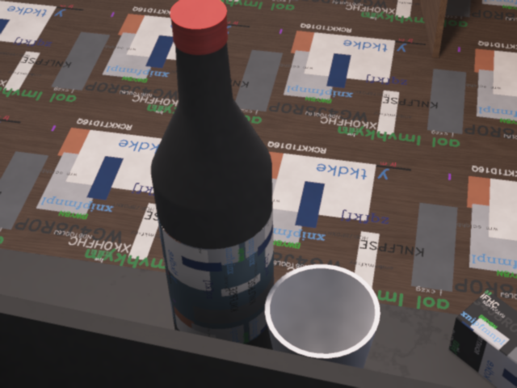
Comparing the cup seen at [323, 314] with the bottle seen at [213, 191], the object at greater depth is the cup.
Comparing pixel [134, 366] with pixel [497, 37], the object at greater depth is pixel [497, 37].
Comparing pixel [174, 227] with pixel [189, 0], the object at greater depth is pixel [174, 227].
